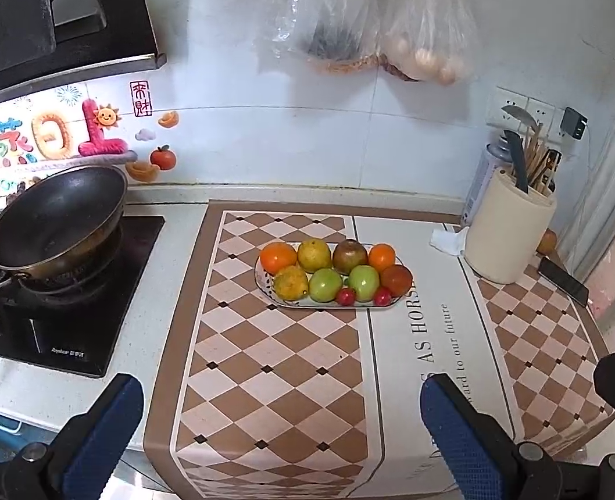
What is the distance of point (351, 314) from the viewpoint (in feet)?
1.924

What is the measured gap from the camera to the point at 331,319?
0.576m

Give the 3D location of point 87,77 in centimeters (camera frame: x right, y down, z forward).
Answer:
(-38.0, -31.7, 49.1)

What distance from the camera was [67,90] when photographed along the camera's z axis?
0.578 meters

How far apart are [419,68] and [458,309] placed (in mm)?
427

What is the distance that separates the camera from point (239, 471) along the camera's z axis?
0.417 metres

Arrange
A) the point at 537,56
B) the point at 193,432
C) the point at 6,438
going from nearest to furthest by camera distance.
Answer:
1. the point at 193,432
2. the point at 537,56
3. the point at 6,438

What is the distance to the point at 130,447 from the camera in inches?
15.36

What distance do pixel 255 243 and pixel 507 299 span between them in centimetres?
52.4

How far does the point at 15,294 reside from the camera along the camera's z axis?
53.8cm

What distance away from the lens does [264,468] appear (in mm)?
412

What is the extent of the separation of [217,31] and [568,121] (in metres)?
0.765

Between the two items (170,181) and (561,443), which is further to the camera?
(170,181)

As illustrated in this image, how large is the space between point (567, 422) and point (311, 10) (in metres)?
0.768

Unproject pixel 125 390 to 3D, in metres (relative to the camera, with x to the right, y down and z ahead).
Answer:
(-0.056, 0.043, 0.094)

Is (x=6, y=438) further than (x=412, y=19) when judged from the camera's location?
Yes

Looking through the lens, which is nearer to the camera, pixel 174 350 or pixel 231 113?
pixel 174 350

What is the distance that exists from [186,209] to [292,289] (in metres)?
0.363

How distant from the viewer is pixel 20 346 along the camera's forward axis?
459 mm

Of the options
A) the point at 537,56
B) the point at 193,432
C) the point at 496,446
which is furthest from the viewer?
the point at 537,56

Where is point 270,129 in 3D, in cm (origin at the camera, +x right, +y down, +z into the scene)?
(-7.2, -24.5, 69.4)

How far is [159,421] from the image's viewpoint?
418mm

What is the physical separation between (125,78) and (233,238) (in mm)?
403
